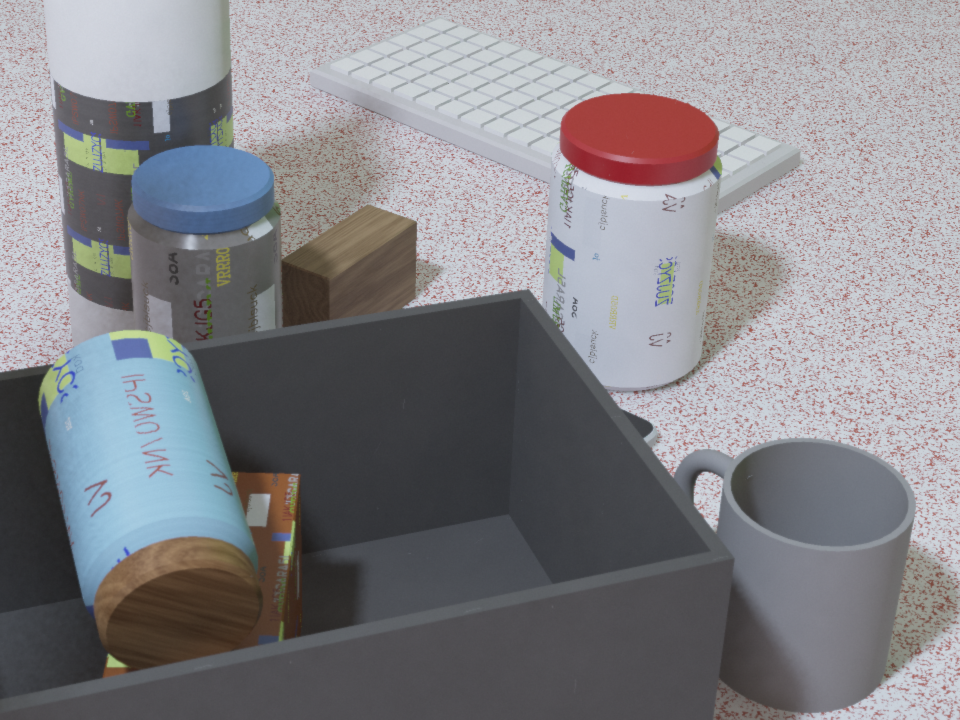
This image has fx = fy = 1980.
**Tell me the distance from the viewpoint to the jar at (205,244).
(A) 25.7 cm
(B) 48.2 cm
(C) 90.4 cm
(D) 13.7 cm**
(C)

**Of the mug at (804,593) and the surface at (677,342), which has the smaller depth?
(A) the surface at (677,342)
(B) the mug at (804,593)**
(B)

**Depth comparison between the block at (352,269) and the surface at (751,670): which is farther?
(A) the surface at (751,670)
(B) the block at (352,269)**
(B)

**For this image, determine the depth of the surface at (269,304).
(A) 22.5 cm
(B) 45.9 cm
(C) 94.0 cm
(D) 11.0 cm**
(C)

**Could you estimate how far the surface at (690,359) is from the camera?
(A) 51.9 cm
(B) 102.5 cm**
(B)

